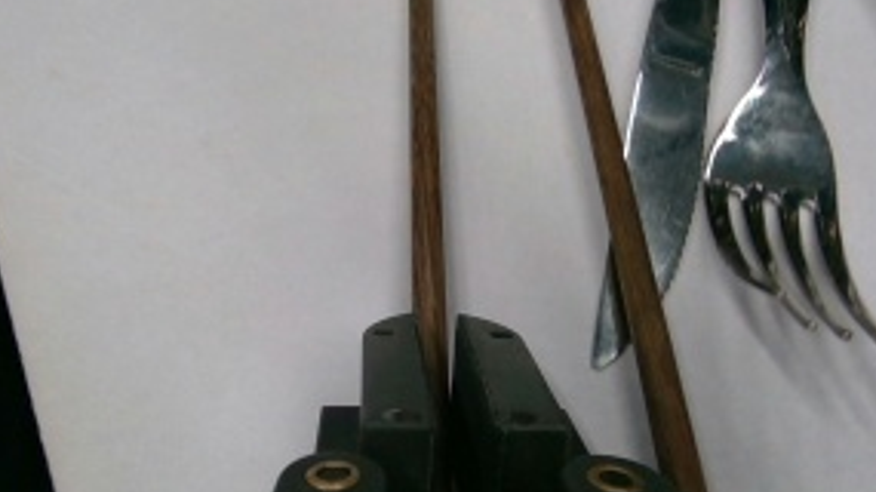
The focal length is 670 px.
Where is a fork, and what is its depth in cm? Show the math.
Location: (769, 173)
Edges: (706, 171), (827, 148)
Size in the image = sqrt((827 - 706)^2 + (171 - 148)^2) = 123 px
Real size ≈ 2.4 cm
Depth = focal length * real size / size in the image = 670 * 2.4 / 123 = 13.1 cm
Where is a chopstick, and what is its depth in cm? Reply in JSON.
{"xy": [656, 358], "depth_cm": 11.2}
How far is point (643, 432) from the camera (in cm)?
10.9
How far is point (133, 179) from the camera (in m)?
0.142
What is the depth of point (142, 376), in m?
0.121
